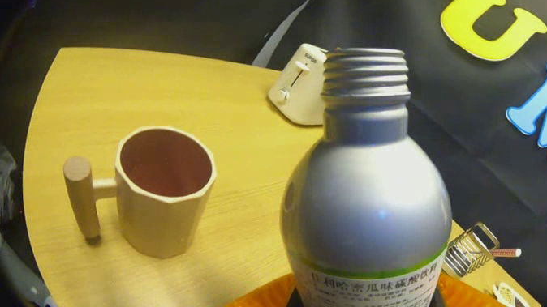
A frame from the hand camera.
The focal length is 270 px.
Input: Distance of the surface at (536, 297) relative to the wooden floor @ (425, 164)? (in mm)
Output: no wooden floor in view
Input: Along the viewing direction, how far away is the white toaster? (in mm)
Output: 566
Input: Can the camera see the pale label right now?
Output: yes
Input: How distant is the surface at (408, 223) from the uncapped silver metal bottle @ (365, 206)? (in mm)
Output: 14
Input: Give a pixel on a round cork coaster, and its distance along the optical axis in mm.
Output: no round cork coaster in view
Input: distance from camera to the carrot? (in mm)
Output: carrot not found
